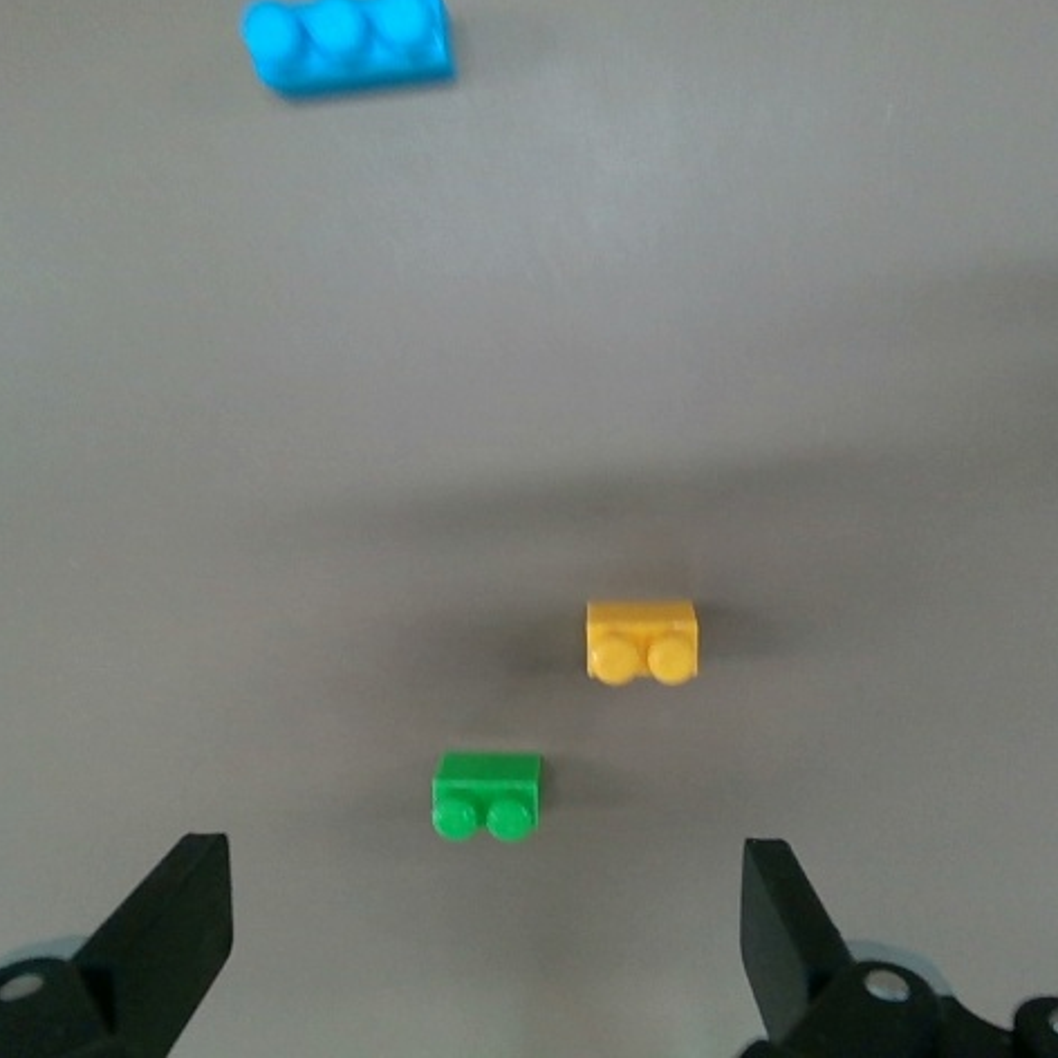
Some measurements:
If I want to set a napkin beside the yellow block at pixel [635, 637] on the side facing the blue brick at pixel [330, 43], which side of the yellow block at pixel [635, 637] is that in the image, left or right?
Left.

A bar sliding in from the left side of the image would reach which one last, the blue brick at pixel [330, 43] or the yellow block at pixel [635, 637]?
The yellow block.

